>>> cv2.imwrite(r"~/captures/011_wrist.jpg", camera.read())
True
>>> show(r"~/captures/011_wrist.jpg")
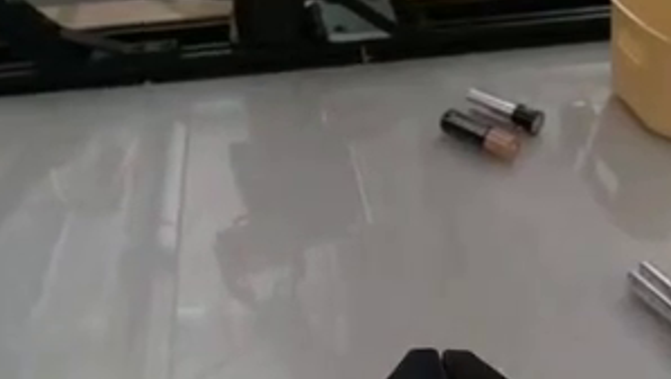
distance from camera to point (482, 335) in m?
0.298 m
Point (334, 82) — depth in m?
0.506 m
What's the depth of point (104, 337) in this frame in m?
0.313 m
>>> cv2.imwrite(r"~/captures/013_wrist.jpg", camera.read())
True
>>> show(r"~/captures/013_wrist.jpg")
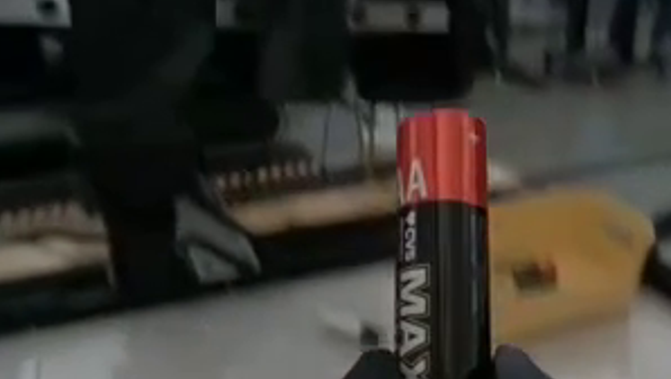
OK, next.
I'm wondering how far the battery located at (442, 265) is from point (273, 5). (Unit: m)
0.165 m
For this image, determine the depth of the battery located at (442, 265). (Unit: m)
0.104 m
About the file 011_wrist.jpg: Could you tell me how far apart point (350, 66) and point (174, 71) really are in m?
0.122 m
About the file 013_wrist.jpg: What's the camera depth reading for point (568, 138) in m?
3.607 m
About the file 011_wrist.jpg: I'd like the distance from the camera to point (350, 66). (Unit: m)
0.526 m
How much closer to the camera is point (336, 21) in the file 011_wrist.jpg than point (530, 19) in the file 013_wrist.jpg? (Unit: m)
4.510 m
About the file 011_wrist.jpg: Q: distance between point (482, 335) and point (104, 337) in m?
0.161 m
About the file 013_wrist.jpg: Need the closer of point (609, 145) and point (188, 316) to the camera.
Point (188, 316)
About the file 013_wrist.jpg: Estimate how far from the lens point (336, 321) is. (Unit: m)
0.542 m
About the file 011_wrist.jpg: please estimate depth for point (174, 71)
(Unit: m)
0.520 m
